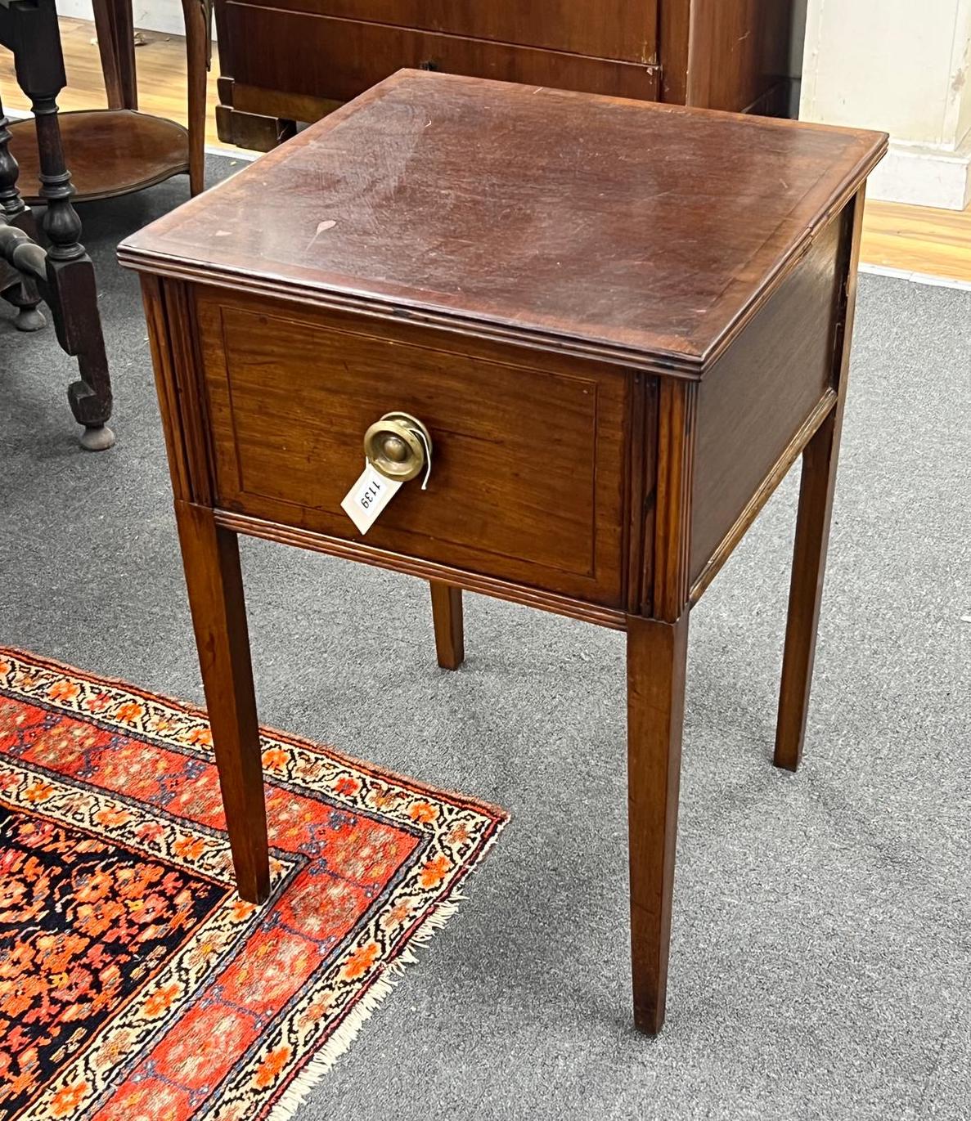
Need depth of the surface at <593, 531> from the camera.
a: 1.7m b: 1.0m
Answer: a
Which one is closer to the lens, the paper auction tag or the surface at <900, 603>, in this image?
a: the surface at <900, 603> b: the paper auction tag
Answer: b
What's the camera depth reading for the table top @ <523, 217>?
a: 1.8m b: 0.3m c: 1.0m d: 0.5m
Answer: a
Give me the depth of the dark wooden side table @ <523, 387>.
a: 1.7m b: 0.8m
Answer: a
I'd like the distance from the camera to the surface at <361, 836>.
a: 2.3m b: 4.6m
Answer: a
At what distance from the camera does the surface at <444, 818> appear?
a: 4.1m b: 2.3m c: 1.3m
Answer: b
